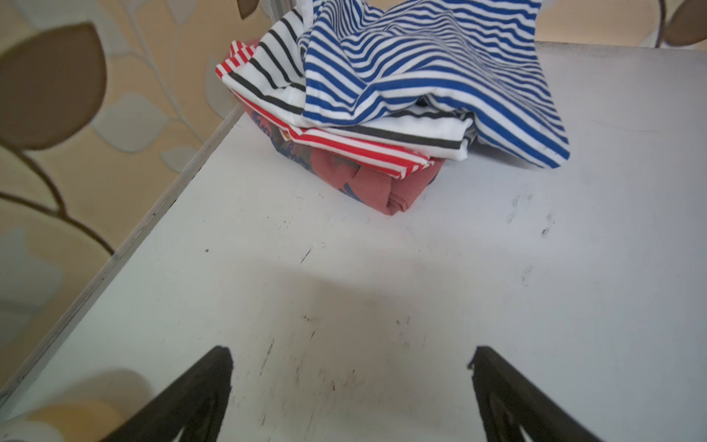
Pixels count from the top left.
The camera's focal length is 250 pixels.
**I want the one farther from the camera, the spot at pixel <440, 87> or the folded dusty-red cloth near <367, 183>.
[A] the folded dusty-red cloth near <367, 183>
[B] the spot at pixel <440, 87>**
A

**I need to know which is nearer the camera, the spot at pixel <128, 67> or the spot at pixel <375, 323>.
[A] the spot at pixel <128, 67>
[B] the spot at pixel <375, 323>**
B

**Distance of the spot at pixel <538, 358> relative to the spot at pixel <375, 323>?
[A] 5.2 centimeters
[B] 9.8 centimeters**
B

**What's the z-distance of the spot at pixel <126, 368> from the camera?
[A] 7.9 centimeters
[B] 32.9 centimeters
[C] 16.1 centimeters
[D] 67.0 centimeters**
C

**Which one is deeper in the image, the spot at pixel <207, 171> or the spot at pixel <432, 361>?
[A] the spot at pixel <432, 361>
[B] the spot at pixel <207, 171>**
B

**What's the depth of the spot at pixel <538, 358> in this frame?
[A] 9.1 centimeters
[B] 38.5 centimeters
[C] 14.8 centimeters
[D] 23.8 centimeters**
C

